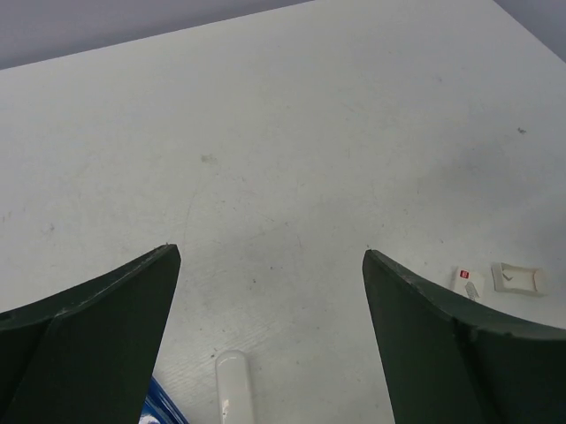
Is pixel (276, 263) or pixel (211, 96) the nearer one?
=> pixel (276, 263)
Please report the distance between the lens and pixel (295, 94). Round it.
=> 20 in
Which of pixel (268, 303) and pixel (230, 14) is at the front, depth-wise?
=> pixel (268, 303)
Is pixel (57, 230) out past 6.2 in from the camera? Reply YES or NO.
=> YES
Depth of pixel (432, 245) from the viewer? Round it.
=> 16 in
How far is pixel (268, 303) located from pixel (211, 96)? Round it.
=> 12 in
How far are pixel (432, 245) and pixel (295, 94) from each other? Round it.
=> 11 in
